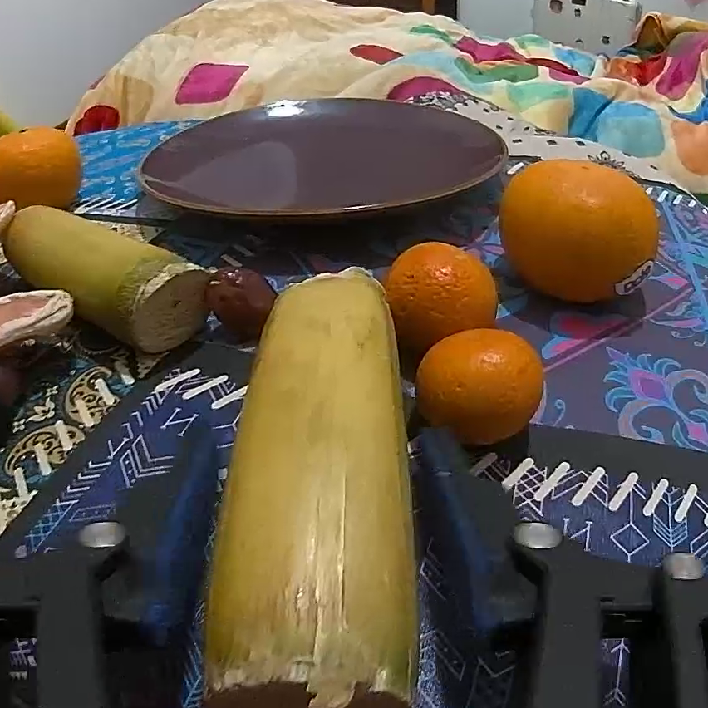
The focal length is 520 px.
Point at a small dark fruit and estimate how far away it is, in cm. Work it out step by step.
Position in the image: (243, 295)
Endpoints: (224, 329), (251, 270)
Size in pixels = sqrt((251 - 224)^2 + (329 - 270)^2) = 65 px
Real size ≈ 2.0 cm
Distance = focal length * real size / size in pixels = 520 * 2.0 / 65 = 16.0 cm
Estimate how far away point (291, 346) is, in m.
0.12
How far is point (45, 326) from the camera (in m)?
0.15
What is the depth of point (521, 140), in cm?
29.1
